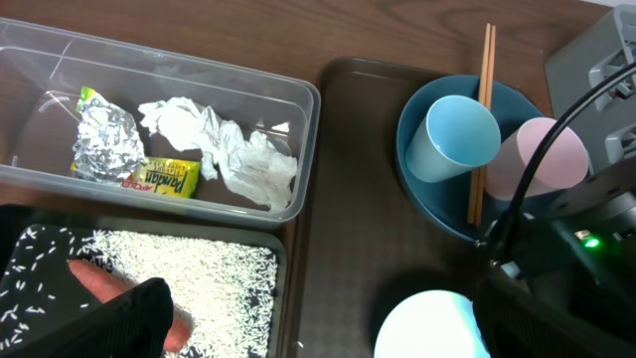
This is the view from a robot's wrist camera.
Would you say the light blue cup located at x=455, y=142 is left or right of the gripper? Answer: Right.
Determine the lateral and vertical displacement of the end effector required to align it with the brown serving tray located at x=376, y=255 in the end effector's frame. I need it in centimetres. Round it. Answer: 6 centimetres right; 15 centimetres down.
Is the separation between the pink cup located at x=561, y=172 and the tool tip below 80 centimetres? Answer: Yes.
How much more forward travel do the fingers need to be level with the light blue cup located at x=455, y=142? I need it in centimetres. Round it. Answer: 27 centimetres.
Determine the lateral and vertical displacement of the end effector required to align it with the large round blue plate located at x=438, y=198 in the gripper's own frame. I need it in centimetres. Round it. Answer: 14 centimetres right; 11 centimetres down.
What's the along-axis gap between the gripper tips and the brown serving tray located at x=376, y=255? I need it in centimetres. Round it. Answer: 21 centimetres.
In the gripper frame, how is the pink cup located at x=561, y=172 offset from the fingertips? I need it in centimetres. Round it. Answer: 24 centimetres right; 6 centimetres down; 22 centimetres forward.
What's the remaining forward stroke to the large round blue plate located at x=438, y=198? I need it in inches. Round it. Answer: 10 inches.
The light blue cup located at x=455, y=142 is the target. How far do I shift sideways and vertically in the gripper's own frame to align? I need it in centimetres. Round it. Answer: 15 centimetres right; 5 centimetres down.
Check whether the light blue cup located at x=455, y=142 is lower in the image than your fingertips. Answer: No.
